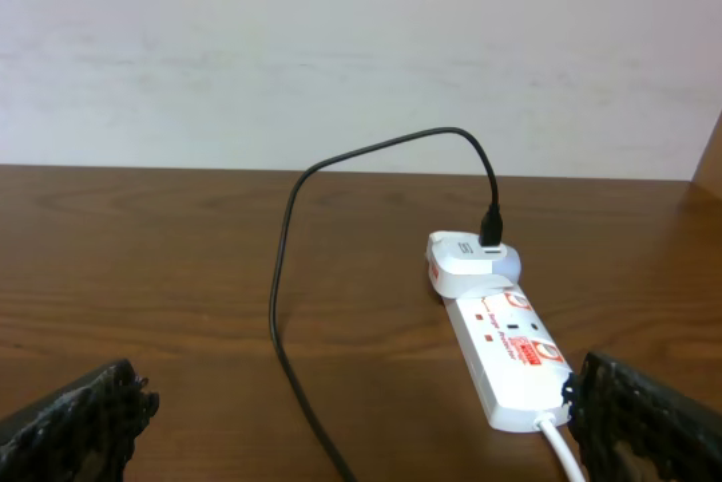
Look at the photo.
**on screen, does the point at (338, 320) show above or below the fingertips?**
In the photo, the point at (338, 320) is above the fingertips.

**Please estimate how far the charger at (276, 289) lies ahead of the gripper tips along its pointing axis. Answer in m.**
It's 0.25 m.

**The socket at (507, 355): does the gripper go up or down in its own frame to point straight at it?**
In the tool frame, the vertical direction toward the socket at (507, 355) is down.

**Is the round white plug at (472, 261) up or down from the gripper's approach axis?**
Go down.

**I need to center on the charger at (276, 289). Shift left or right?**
Going by the photo, left.

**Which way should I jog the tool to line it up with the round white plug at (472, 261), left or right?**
Going by the photo, right.

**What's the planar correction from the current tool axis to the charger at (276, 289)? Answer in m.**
It's 0.06 m left and 0.13 m down in the gripper's frame.

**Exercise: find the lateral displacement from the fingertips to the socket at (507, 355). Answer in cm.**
11 cm right, approximately.

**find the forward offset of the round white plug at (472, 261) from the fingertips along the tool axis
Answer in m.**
0.23 m along the approach axis.

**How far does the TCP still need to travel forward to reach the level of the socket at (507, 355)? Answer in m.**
Something like 0.17 m.

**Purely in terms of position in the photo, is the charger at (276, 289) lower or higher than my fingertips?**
In the photo, the charger at (276, 289) appears higher than the fingertips.

